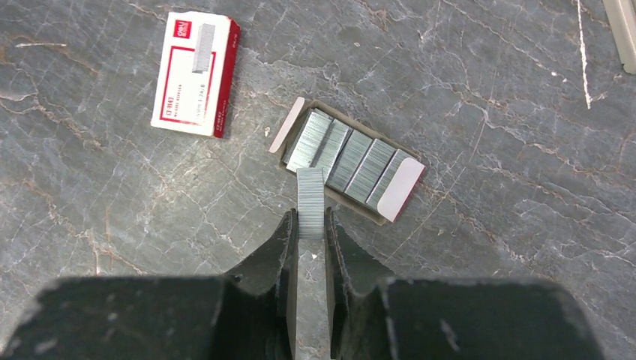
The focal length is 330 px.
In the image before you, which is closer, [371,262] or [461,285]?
[461,285]

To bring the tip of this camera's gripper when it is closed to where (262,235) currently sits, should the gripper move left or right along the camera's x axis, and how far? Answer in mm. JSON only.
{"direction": "left", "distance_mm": 31}

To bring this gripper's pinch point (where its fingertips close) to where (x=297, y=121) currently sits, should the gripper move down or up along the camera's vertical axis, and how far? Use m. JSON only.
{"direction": "up", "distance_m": 0.050}

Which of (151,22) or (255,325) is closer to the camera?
(255,325)

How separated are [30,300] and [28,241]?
1.50 inches

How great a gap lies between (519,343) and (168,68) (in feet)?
0.66

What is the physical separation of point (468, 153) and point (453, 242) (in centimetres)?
5.3

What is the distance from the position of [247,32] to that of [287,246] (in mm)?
151

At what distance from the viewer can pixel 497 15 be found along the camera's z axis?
18.7 centimetres

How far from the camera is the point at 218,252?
19.8cm

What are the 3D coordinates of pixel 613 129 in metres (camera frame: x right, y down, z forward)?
(0.170, -0.030, 0.184)

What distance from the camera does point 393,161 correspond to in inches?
7.03

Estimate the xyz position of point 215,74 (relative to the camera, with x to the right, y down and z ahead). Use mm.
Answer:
(-57, -60, 182)

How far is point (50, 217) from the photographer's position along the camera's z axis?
0.20m

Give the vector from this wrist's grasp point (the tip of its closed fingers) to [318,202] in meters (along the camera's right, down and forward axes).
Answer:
(0.002, -0.007, -0.002)

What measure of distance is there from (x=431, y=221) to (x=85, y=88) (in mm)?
229

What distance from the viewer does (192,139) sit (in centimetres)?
19.9

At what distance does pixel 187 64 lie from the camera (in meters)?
0.18

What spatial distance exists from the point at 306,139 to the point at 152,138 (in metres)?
0.10

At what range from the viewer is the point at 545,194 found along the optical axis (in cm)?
18.6

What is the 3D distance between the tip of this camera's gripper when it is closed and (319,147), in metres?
0.05

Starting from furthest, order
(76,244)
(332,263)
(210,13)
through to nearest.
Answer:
(76,244)
(210,13)
(332,263)

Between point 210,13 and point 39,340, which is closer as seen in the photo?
point 39,340

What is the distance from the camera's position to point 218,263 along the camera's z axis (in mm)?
198

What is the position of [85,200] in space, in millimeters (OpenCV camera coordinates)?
(-146, 12, 203)

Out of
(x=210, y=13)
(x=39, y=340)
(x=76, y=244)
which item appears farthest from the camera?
(x=76, y=244)

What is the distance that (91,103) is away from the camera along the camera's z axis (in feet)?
0.67
